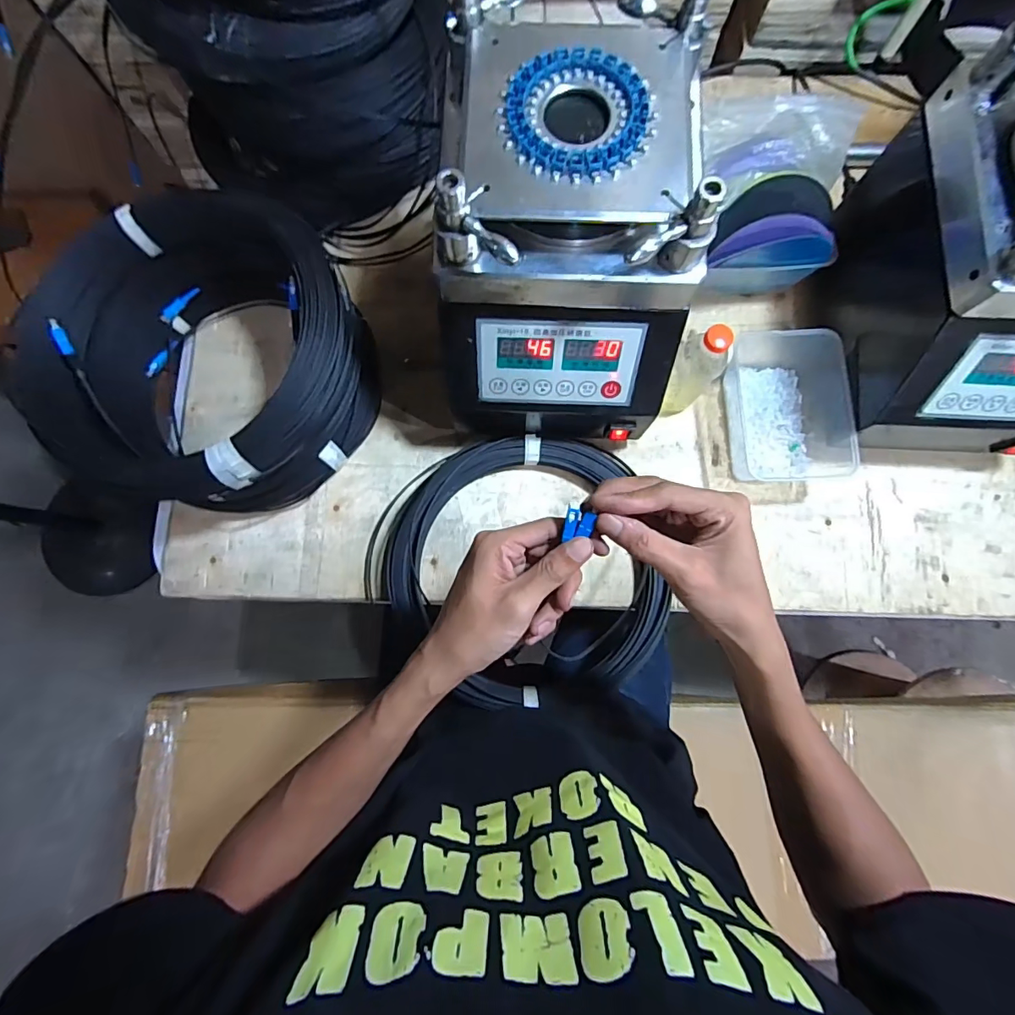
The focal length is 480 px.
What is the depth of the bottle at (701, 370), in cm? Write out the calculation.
Edges: (720, 323), (672, 415)
Actual size: about 11.6 cm
Size in the image = sqrt((720 - 672)^2 + (415 - 323)^2) = 104 px
Depth = focal length * actual size / size in the image = 480 * 11.6 / 104 = 53.5 cm
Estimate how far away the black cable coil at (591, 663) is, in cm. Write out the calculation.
Edges: (380, 584), (667, 584)
Actual size: about 32.8 cm
Size in the image = 667 - 380 = 287 px
Depth = focal length * actual size / size in the image = 480 * 32.8 / 287 = 54.9 cm
